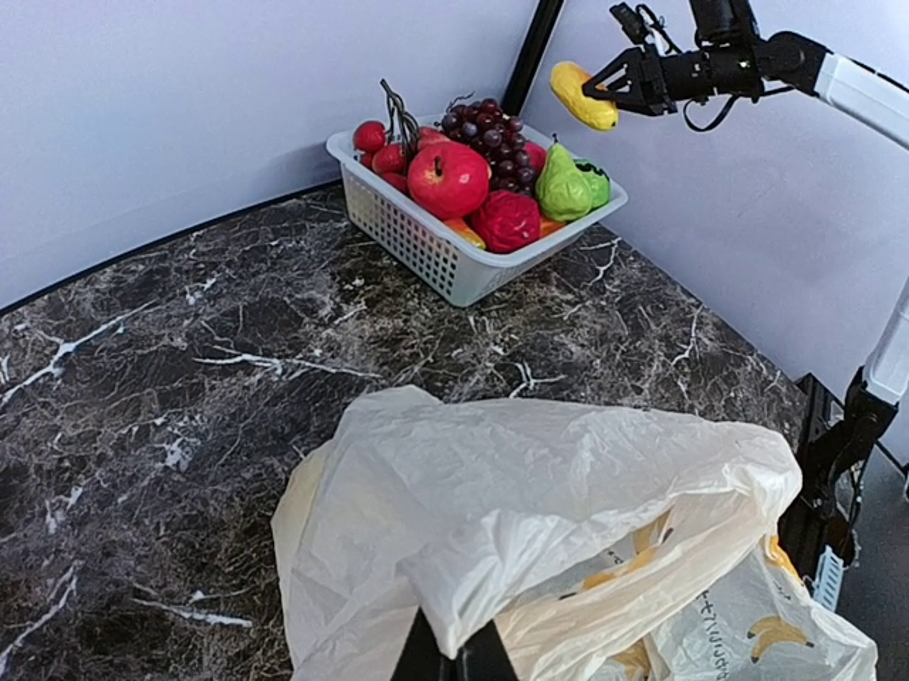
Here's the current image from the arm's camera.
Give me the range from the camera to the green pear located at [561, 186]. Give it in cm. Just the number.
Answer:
50.5
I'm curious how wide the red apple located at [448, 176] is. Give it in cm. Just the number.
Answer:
7.5
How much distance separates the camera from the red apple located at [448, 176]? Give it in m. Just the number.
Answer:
0.419
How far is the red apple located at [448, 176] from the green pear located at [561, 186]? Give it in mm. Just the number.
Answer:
154
